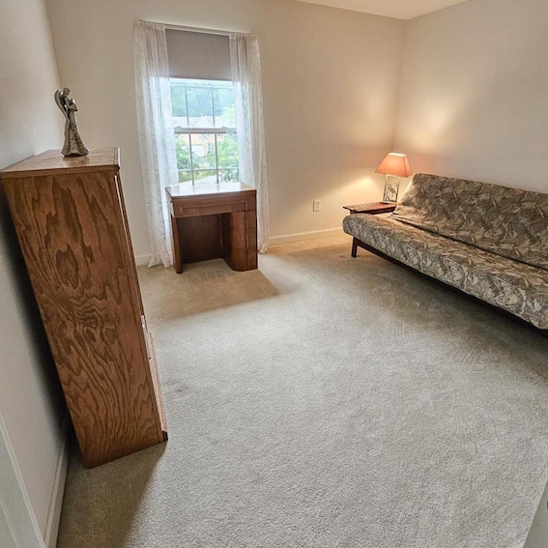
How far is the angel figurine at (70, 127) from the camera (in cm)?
140.4
